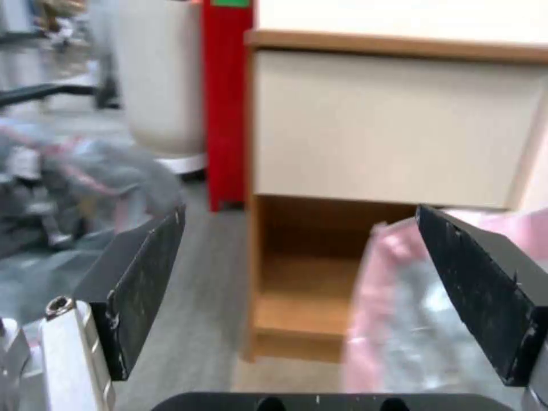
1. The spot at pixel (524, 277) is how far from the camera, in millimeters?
That's 77 millimeters.
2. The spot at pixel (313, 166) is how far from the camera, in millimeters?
That's 391 millimeters.
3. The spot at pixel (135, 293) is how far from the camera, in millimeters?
That's 84 millimeters.
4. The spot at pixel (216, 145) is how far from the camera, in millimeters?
That's 888 millimeters.
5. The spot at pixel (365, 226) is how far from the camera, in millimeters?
That's 762 millimeters.
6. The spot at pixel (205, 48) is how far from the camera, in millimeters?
That's 795 millimeters.
